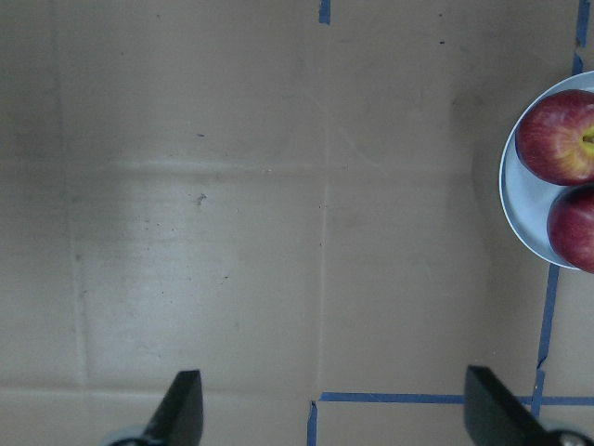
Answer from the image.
Where in the image can you see the plate? Format: JSON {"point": [514, 204]}
